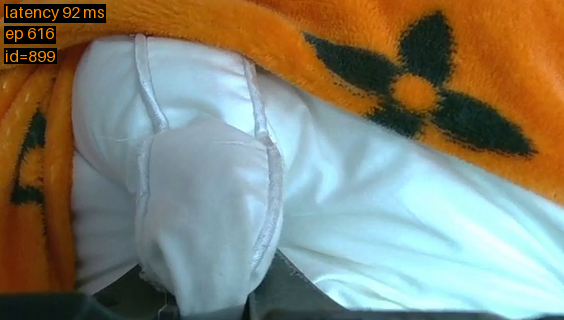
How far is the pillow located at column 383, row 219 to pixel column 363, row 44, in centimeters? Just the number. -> 5.2
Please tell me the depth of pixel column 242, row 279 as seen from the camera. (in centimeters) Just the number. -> 8.1
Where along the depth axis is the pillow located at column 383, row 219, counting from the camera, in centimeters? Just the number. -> 13.4
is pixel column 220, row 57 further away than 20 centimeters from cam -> No
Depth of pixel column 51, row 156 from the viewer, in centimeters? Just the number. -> 12.1
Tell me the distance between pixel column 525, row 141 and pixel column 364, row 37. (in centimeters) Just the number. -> 5.8
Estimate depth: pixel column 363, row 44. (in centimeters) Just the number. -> 12.5
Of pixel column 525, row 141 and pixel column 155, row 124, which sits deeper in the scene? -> pixel column 525, row 141
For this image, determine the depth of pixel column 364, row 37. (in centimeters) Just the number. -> 12.5
